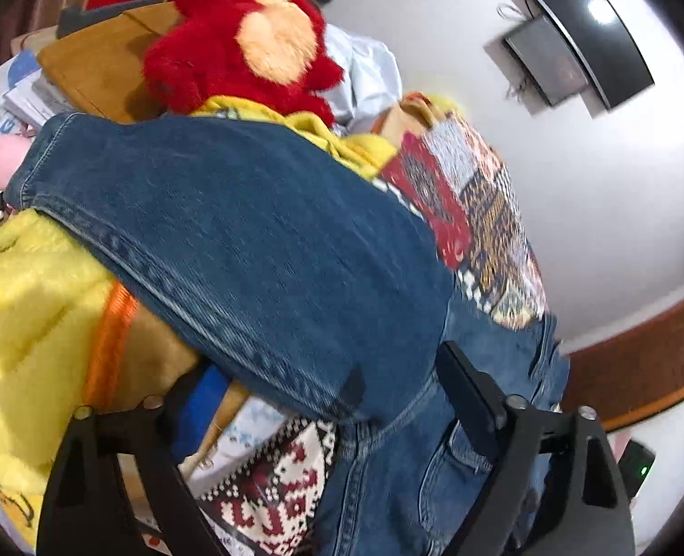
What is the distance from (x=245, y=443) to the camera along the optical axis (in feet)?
0.355

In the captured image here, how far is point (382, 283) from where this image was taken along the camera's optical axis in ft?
0.593

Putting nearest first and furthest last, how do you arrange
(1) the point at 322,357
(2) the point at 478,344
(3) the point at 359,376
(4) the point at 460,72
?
(1) the point at 322,357
(3) the point at 359,376
(2) the point at 478,344
(4) the point at 460,72

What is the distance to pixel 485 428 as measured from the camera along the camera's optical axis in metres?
0.072

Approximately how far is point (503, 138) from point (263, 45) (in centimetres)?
136.2

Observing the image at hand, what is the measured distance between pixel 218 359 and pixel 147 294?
0.036 metres

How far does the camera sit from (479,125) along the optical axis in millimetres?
1128

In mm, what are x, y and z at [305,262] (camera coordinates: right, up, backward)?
(-18, 8, -139)

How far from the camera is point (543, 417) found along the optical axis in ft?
0.201

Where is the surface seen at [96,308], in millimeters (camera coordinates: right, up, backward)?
(-87, -12, -70)

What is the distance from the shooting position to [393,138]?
358mm

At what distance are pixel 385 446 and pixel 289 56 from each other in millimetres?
389

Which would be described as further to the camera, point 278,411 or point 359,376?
point 359,376

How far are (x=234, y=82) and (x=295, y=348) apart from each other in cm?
24.5

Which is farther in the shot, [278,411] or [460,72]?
[460,72]

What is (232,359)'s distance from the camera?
98mm

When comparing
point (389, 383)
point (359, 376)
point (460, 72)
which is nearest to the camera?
point (359, 376)

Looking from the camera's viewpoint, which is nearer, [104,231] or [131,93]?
[104,231]

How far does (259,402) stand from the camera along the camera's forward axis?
111 mm

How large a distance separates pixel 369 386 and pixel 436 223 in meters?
0.222

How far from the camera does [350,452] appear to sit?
17.3 centimetres

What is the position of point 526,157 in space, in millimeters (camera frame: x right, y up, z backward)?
(967, 615, -1122)

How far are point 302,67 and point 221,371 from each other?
335mm
